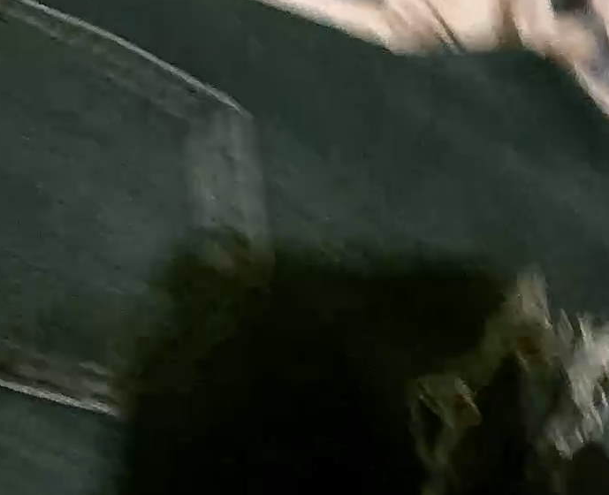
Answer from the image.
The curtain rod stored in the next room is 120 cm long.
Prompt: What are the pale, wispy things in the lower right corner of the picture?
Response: Frayed threads

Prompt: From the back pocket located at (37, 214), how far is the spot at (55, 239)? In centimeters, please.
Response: Roughly 0.9 centimetres.

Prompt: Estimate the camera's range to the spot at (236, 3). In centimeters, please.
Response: Roughly 15.0 centimetres.

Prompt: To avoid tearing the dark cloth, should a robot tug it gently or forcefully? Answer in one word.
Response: Gently

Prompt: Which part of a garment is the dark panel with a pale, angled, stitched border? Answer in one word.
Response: Pocket

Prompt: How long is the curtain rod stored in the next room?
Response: 120 cm

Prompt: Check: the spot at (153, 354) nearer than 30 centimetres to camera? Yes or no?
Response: Yes.

